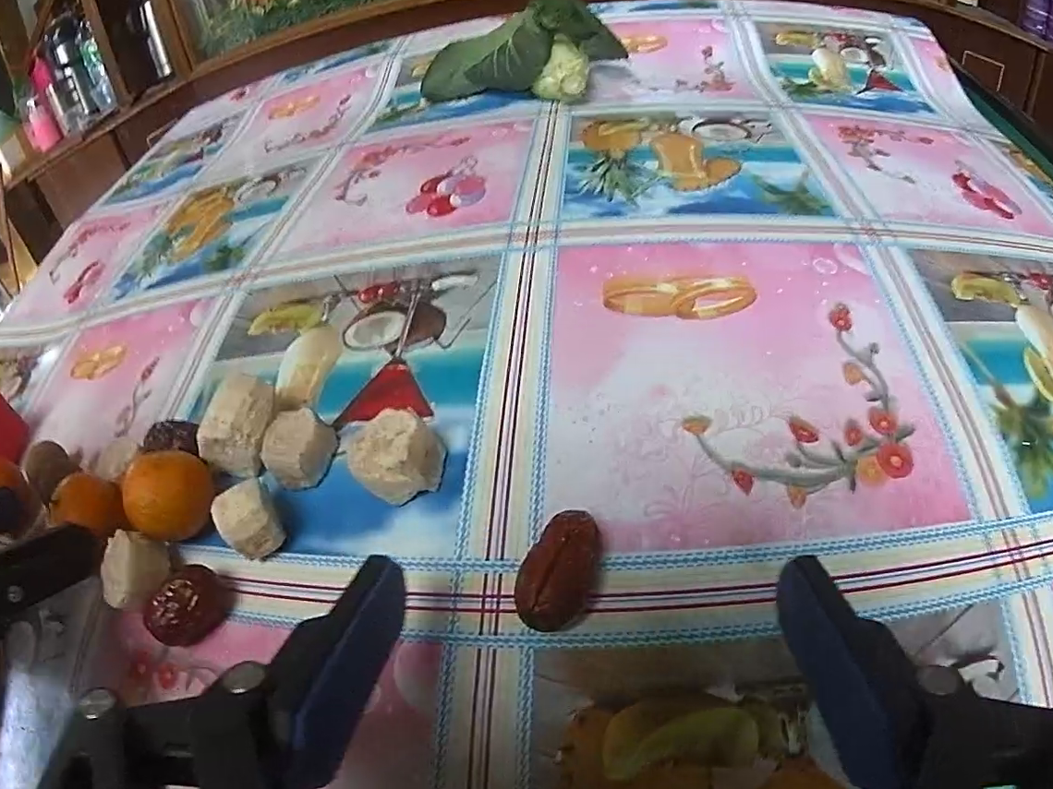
The 3D distance between the leafy green vegetable located at (503, 53) and the lone date located at (558, 581) comes to 337 millimeters.
The lone date located at (558, 581) has a width of 18 millimeters.
Comparing the leafy green vegetable located at (503, 53) with the lone date located at (558, 581), the object at greater depth is the leafy green vegetable.
